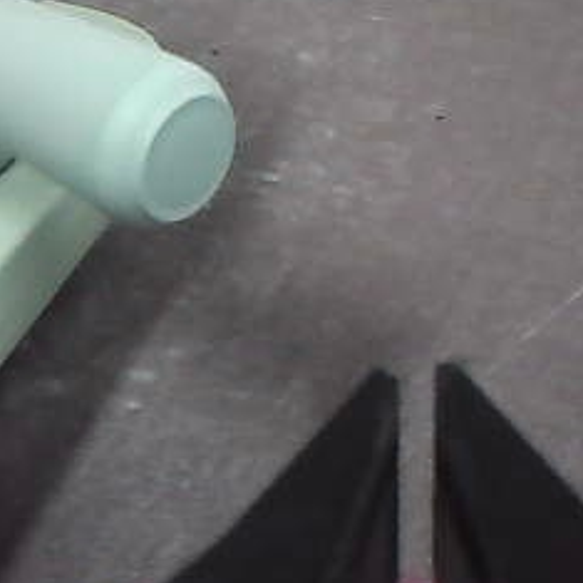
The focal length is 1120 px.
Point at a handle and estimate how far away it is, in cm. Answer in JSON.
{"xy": [75, 90], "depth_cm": 19.9}
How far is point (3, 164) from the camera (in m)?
0.28
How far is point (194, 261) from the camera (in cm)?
35.3
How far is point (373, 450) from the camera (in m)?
0.10
